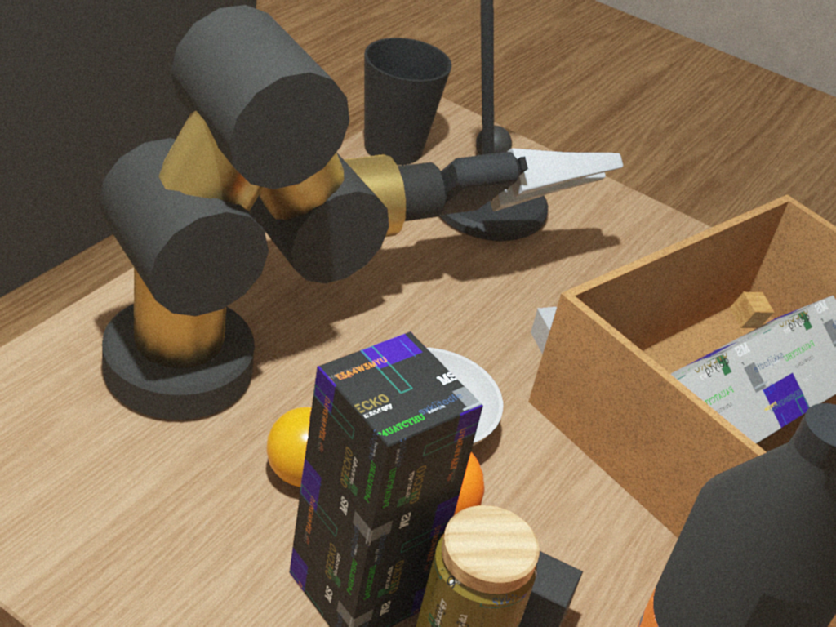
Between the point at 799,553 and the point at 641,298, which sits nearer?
the point at 799,553

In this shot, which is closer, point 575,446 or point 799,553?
point 799,553

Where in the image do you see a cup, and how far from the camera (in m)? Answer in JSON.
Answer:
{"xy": [402, 100], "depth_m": 1.177}

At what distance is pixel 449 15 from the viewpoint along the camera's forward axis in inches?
133.69

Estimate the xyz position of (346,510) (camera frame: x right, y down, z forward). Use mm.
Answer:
(-44, 121, 717)

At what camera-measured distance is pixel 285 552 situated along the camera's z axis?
83.2 centimetres

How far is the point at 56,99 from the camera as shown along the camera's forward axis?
6.759 feet

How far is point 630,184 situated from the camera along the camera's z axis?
2844 mm

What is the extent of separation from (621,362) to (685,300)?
0.651 ft

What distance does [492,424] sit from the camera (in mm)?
915

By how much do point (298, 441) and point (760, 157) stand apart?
96.61 inches

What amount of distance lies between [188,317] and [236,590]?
20.6 centimetres

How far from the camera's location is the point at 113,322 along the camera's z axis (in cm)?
93.5

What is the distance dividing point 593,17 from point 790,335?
274.2cm

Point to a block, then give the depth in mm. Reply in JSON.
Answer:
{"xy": [751, 309], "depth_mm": 1006}

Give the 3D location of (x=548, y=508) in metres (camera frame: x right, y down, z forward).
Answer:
(0.101, 0.150, 0.903)

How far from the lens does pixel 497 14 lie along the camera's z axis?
11.332ft

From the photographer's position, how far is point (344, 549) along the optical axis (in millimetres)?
736

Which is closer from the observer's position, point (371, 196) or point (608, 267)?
point (371, 196)
